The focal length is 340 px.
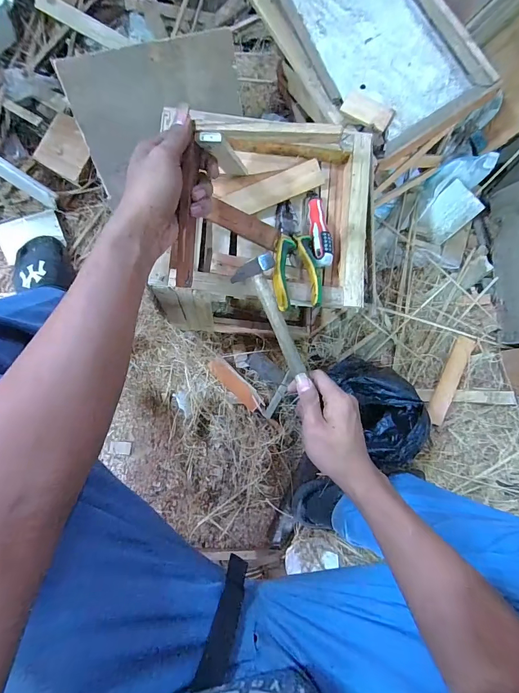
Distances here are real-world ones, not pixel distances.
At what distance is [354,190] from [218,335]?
1.215 ft

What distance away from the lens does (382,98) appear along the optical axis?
53.8 centimetres

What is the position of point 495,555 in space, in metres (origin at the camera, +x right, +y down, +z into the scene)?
(0.266, 0.236, 0.390)

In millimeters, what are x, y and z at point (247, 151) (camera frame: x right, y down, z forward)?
(-17, -281, 497)

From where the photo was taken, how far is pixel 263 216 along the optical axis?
0.499m

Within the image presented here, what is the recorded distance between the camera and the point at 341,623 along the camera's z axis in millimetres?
366

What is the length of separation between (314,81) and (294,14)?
0.112 metres

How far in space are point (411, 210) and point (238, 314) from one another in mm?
464

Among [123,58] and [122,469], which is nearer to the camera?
[123,58]

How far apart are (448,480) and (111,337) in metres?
0.715

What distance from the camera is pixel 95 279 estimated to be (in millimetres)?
289

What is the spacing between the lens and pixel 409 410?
0.612 metres

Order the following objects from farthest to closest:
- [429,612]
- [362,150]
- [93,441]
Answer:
1. [362,150]
2. [429,612]
3. [93,441]

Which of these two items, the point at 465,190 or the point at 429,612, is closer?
the point at 429,612

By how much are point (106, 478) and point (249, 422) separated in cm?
35.1

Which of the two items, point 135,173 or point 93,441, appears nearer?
point 93,441

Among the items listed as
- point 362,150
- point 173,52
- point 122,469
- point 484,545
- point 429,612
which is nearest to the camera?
point 429,612

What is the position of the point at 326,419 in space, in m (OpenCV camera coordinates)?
(0.073, 0.079, 0.373)

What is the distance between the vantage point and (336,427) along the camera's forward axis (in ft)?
1.190

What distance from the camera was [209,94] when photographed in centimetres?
59.0

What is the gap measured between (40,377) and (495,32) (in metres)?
1.034

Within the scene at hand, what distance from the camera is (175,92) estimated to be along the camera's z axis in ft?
1.920

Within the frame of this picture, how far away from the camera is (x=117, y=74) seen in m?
0.576
